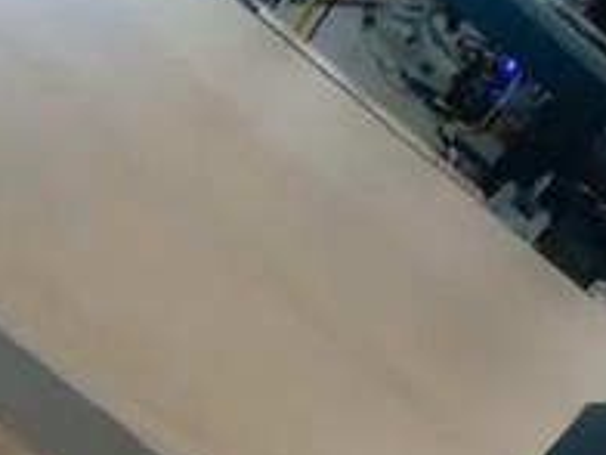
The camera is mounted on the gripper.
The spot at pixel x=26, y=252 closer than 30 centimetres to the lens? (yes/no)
yes
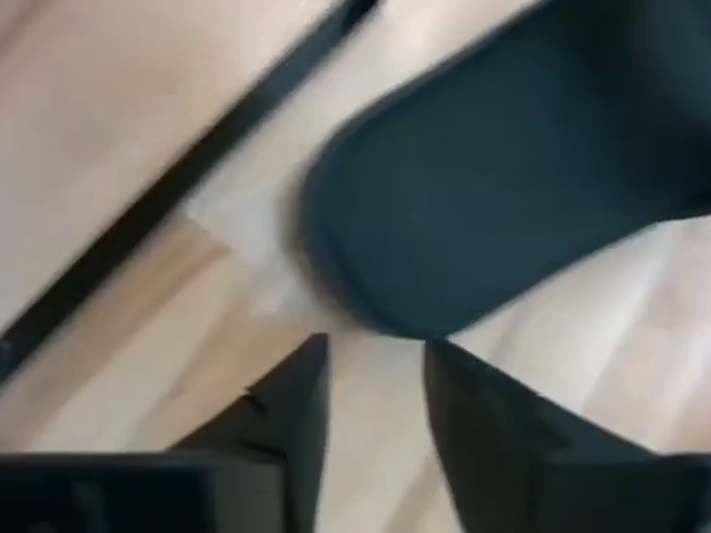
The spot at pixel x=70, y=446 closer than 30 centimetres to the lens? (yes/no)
yes
